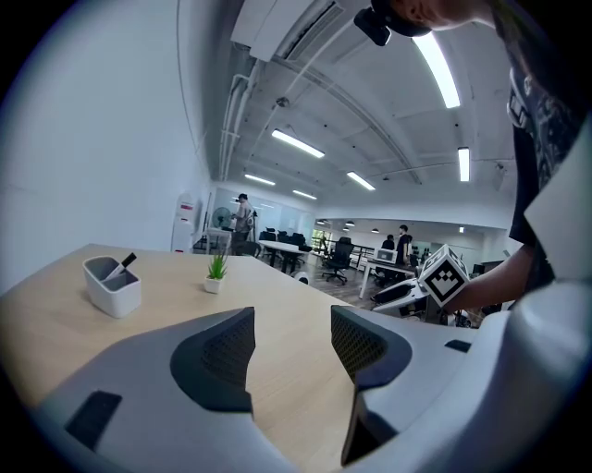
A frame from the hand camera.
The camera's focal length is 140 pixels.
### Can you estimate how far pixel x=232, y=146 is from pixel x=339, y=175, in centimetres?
391.9 centimetres

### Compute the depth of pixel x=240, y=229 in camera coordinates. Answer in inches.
123.3 inches

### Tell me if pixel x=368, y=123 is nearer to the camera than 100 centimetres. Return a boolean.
false

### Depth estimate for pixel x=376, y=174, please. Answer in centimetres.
425.4 centimetres

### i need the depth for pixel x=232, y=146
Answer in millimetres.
2910 millimetres

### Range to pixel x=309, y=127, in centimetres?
296.4 centimetres

